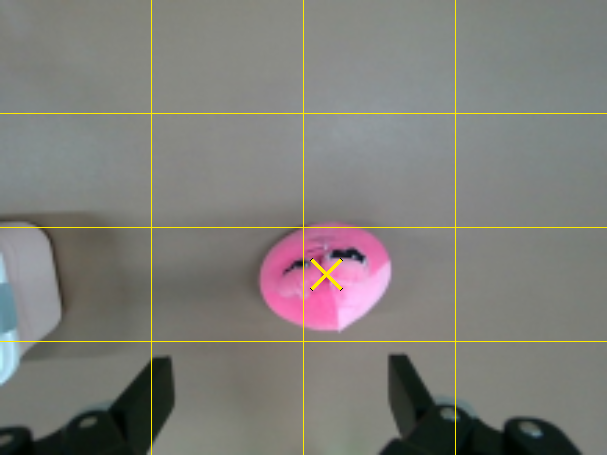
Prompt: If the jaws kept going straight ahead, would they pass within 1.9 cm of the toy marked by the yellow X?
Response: no

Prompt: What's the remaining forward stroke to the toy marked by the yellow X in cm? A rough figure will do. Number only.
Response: 27

